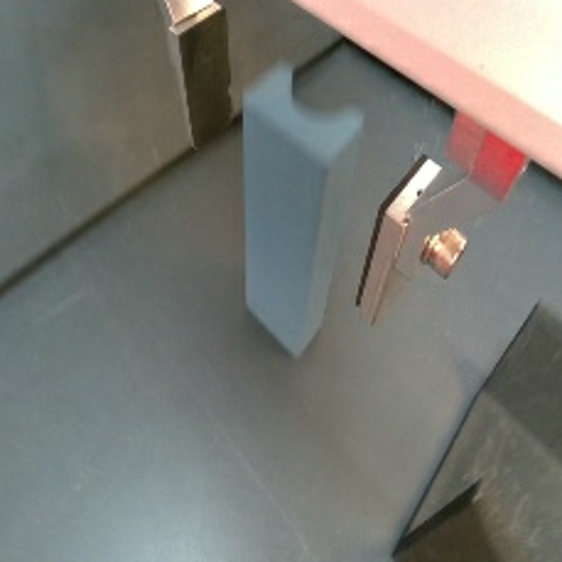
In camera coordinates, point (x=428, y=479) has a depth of 179 mm.
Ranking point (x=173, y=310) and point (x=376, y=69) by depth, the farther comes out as point (x=376, y=69).
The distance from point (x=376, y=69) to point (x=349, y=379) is 222 mm.
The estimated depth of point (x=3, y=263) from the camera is 203 mm.
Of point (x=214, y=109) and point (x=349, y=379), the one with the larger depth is point (x=349, y=379).
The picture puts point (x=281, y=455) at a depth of 180 mm.
